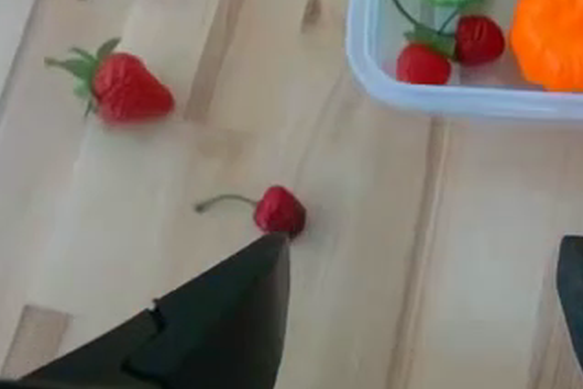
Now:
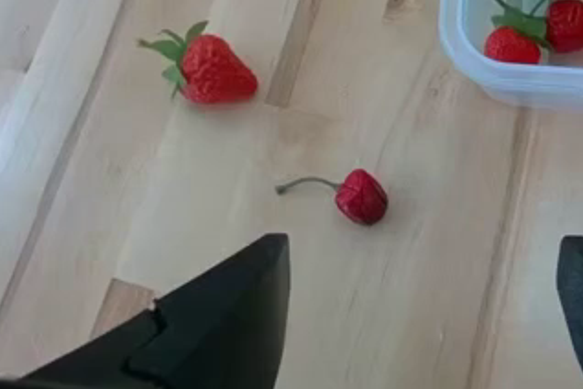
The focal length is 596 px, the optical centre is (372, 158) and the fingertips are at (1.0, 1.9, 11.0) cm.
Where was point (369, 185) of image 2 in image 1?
[287, 201]
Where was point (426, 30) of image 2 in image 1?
[339, 48]
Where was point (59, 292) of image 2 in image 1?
out of view
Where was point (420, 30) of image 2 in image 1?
[336, 46]
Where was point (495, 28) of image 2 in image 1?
[407, 44]
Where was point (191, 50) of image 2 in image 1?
[103, 69]
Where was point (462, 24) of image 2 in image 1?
[370, 47]
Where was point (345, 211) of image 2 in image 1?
[264, 228]
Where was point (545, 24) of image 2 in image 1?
[454, 41]
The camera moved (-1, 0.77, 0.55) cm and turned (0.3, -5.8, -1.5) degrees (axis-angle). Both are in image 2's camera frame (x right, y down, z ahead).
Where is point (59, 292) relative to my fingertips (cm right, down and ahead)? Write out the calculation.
Match in image 1: out of view, so can't triangulate
Depth ≈ 27.3 cm
Right of the camera ≈ -14.5 cm
Down from the camera ≈ 6.2 cm
From the fingertips = (right, down, depth) − fingertips = (-14.5, 6.2, 27.3) − (1.0, 1.9, 11.0) = (-15.5, 4.3, 16.3) cm
Is that point where the fingertips would close? no
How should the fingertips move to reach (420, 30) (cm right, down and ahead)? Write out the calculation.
Match in image 1: (336, 46)
Lens distortion: small
Without the rotation = (336, 46) rotated by (-0.3, 5.8, 1.5) degrees = (399, 49)
Shift in x = 399 − 420 = -21 px
Pixels from centre = 399 − 372 = 27 px
Depth = (focal length × move right − pixels from centre × move ahead) / shift = (596 × (-1) − 27 × 0.55) / (-21) = (-596 − 14.85) / (-21) = -610.85 / (-21) = 29.1 cm
Right of the camera = (x − centre x) × depth / focal length = (420 − 372) × 29.1 / 596 = 2.3 cm
Down from the camera = (y − centre y) × depth / focal length = (30 − 158) × 29.1 / 596 = -6.2 cm
From the fingertips = (right, down, depth) − fingertips = (2.3, -6.2, 29.1) − (1.0, 1.9, 11.0) = (1.3, -8.1, 18.1) cm
Is that point where the fingertips would close? no
